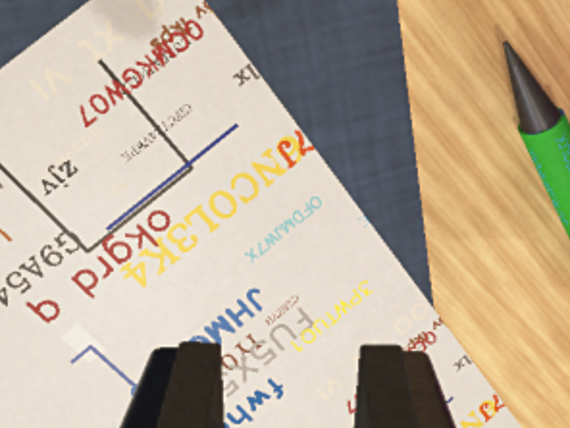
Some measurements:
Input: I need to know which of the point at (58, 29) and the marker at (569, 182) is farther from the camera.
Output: The marker at (569, 182)
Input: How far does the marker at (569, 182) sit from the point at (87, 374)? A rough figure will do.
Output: 17 cm
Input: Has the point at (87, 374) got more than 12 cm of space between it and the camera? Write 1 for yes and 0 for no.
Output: 1
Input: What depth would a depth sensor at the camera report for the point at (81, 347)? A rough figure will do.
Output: 20 cm
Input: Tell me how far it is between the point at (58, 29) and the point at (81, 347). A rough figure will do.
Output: 10 cm
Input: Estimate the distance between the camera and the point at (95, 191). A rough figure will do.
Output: 19 cm
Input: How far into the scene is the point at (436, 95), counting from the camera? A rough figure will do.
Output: 21 cm
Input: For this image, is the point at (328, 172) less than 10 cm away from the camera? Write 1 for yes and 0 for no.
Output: 0
